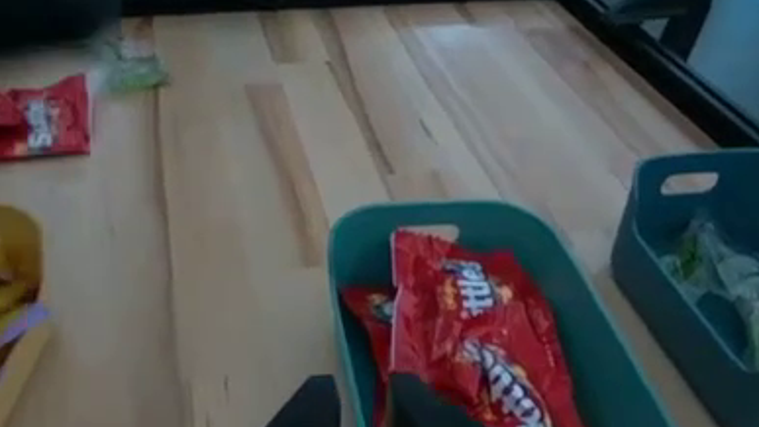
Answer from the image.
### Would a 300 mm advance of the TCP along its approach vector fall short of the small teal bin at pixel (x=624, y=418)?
no

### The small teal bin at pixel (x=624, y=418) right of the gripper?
yes

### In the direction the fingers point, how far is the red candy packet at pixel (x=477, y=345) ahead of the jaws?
12.6 cm

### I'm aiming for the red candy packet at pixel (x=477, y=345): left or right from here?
right

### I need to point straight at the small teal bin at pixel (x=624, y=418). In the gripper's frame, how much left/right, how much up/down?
11.5 cm to the right and 7.1 cm down

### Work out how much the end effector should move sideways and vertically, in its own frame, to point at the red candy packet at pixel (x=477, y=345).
6.3 cm to the right and 5.0 cm down

